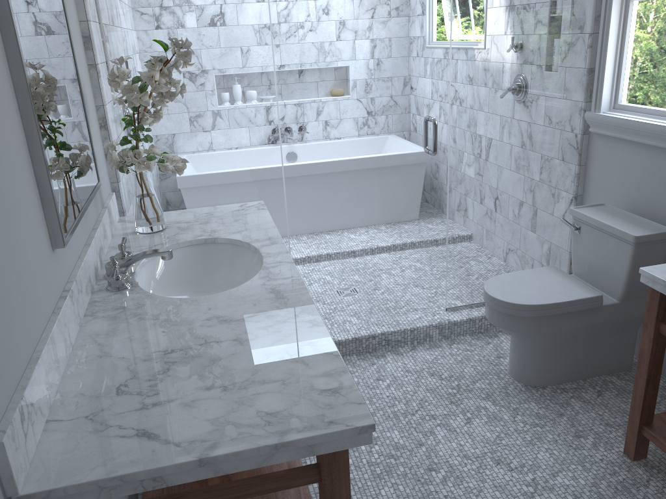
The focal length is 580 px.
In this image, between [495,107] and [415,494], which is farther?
[495,107]

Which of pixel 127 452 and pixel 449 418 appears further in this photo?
pixel 449 418

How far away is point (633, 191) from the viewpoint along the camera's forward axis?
2.70 metres

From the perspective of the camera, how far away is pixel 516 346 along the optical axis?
264 cm

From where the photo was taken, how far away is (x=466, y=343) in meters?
3.03

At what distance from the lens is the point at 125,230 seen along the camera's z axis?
89.7 inches

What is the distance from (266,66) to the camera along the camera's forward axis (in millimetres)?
6473

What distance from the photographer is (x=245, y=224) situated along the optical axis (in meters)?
2.28

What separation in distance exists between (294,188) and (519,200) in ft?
7.14

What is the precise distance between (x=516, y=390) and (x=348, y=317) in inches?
86.0

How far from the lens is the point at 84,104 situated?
6.43 feet

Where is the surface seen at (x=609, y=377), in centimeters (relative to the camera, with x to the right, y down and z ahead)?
(128, 59, 268)

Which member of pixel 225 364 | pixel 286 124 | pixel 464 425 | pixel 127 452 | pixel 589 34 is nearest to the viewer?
pixel 127 452

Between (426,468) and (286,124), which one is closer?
(426,468)

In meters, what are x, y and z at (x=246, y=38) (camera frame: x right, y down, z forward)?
(-0.98, -2.38, 6.51)

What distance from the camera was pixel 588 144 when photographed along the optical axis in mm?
2966

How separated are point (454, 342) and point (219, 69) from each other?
4653mm

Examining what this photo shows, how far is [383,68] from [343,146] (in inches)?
42.4

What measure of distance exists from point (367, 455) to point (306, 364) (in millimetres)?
1144

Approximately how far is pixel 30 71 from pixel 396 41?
19.5 ft

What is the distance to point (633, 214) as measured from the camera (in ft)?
8.52

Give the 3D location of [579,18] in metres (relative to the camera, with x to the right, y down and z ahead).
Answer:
(2.36, -2.21, 5.52)

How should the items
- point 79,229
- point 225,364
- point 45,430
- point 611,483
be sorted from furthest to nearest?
point 611,483 > point 79,229 > point 225,364 > point 45,430
